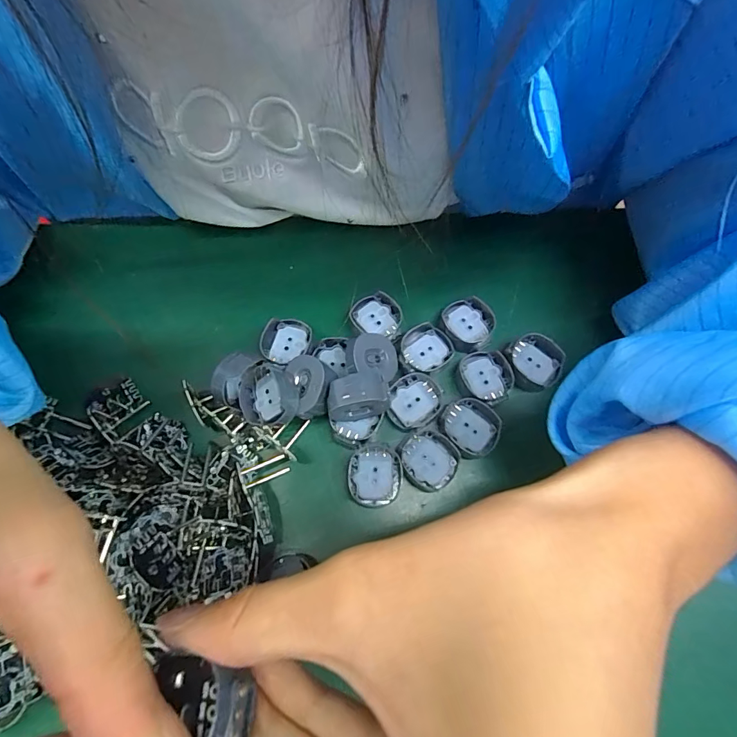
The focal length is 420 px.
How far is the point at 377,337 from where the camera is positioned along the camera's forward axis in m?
0.207

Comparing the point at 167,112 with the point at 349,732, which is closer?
the point at 349,732

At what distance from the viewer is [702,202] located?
0.518 ft

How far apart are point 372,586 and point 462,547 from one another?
0.066ft

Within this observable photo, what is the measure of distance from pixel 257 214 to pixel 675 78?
0.622 feet

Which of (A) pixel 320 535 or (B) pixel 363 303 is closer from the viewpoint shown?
(A) pixel 320 535

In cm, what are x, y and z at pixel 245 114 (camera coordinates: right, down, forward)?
(-5.3, -11.0, 18.6)

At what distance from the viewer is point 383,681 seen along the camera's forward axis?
0.247 ft

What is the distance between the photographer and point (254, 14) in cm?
12.8

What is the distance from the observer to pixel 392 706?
7.3 centimetres

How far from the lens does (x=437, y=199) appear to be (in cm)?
21.4

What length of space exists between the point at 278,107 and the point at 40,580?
183 millimetres

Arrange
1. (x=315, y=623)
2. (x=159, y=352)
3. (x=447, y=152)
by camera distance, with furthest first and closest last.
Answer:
(x=159, y=352) → (x=447, y=152) → (x=315, y=623)

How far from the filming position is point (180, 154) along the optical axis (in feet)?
0.630

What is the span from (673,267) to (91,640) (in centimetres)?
22.7

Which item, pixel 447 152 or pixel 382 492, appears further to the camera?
pixel 382 492

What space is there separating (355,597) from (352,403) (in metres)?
0.105

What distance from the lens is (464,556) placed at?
8.4cm

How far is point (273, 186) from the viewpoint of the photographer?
21.5cm

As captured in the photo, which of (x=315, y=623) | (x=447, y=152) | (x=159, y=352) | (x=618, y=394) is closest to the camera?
(x=315, y=623)

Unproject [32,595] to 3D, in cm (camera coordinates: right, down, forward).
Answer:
(-6.6, 4.5, 8.3)

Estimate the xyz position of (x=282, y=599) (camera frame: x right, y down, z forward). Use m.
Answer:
(-0.019, 0.052, 0.094)

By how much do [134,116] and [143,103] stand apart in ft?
0.035
